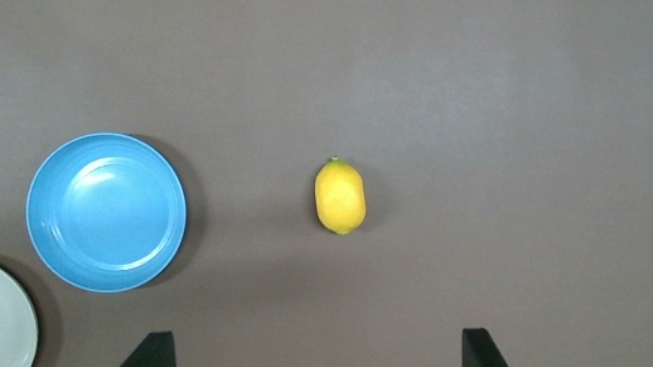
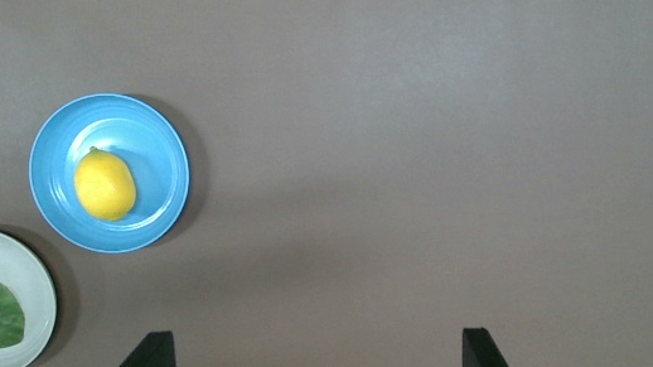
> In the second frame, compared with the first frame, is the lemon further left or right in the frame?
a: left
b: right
a
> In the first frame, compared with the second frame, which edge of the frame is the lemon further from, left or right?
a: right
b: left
b
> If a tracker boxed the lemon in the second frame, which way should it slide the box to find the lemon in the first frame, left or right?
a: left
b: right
b
